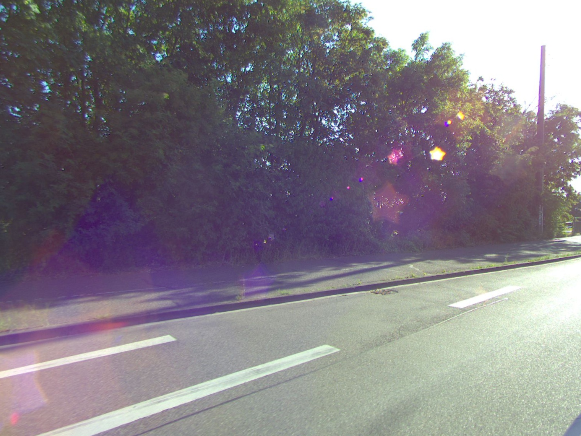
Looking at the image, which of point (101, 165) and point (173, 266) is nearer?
point (101, 165)

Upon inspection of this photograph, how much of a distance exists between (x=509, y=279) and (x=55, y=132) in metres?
10.5

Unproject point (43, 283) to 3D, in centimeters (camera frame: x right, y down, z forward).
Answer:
(-464, 119, 720)

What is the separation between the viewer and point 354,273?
29.5 ft

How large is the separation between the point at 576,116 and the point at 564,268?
2263cm

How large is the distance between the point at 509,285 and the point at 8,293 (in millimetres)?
9625

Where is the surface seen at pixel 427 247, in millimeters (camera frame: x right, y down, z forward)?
(5521, 1133, 15257)

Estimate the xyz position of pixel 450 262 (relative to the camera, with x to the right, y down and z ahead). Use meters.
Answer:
(4.78, 1.26, 11.26)

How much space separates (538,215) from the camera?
22.8 m

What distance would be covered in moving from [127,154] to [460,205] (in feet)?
47.9

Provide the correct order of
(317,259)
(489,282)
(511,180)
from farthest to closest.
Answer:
(511,180) → (317,259) → (489,282)

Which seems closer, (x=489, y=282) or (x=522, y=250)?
(x=489, y=282)

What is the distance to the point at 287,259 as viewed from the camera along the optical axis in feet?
36.2

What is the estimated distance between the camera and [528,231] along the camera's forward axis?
2142cm

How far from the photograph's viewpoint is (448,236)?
16.9 metres

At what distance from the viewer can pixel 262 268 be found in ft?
31.1

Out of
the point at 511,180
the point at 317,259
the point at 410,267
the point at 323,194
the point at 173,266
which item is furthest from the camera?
the point at 511,180

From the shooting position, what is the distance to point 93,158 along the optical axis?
833 centimetres

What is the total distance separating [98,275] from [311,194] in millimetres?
6410

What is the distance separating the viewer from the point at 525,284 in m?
8.31

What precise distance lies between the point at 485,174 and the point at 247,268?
1663cm

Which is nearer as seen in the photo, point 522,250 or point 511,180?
point 522,250

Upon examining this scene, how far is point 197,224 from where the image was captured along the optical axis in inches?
374
